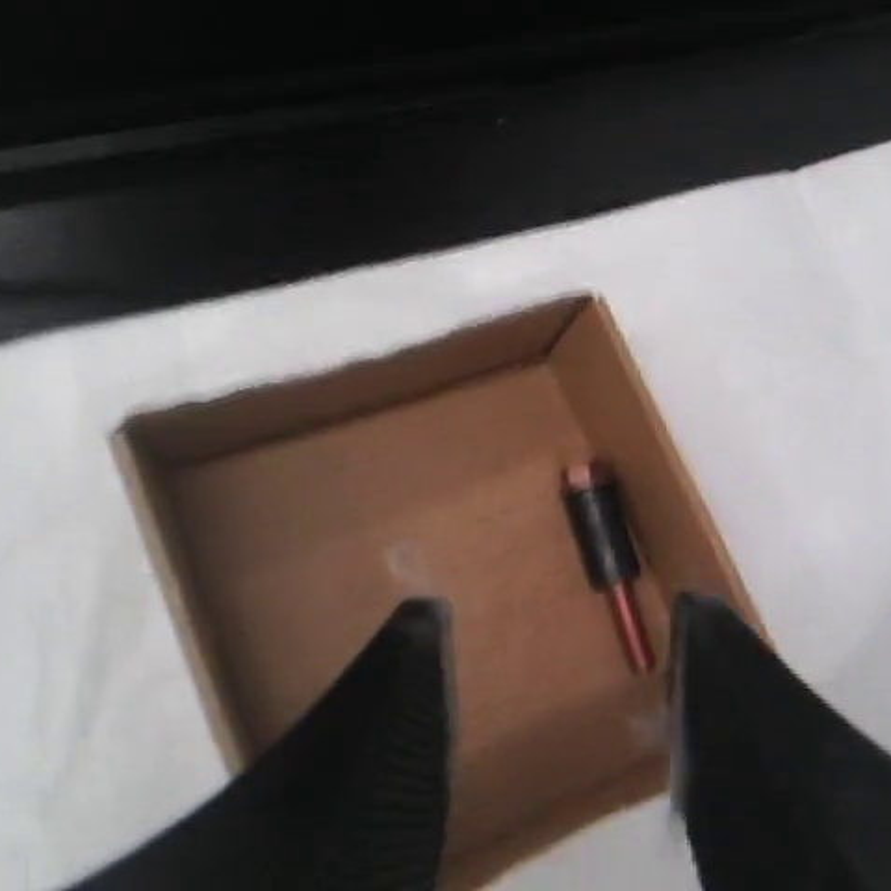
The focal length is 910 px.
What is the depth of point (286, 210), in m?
0.309
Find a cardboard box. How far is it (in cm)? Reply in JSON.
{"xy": [305, 502], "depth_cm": 27.9}
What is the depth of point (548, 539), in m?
0.296
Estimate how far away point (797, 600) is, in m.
0.313
